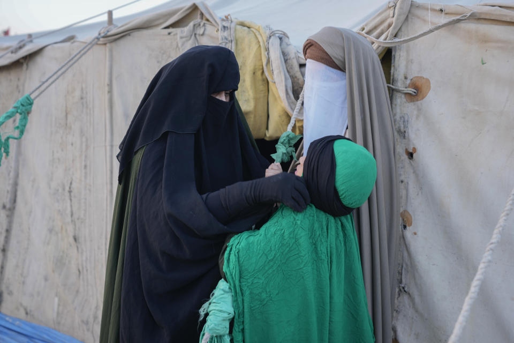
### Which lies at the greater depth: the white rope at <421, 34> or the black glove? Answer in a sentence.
Between the white rope at <421, 34> and the black glove, the greater distance from the camera belongs to the white rope.

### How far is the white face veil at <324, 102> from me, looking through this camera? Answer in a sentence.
Seen from the camera, the white face veil at <324, 102> lies at a depth of 1.50 m.

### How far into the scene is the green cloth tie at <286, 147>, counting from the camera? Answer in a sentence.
The z-distance from the camera to the green cloth tie at <286, 147> is 1.62 m.

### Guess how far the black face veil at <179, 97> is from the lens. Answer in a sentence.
In camera coordinates, the black face veil at <179, 97> has a depth of 1.38 m.

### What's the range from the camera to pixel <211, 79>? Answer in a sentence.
In this image, the depth of pixel <211, 79> is roughly 1.40 m.

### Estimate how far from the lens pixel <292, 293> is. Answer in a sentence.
The distance between the lens and pixel <292, 293> is 1.22 m.

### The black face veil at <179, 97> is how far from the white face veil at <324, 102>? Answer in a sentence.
The 3D distance between the white face veil at <324, 102> and the black face veil at <179, 97> comes to 0.41 m.

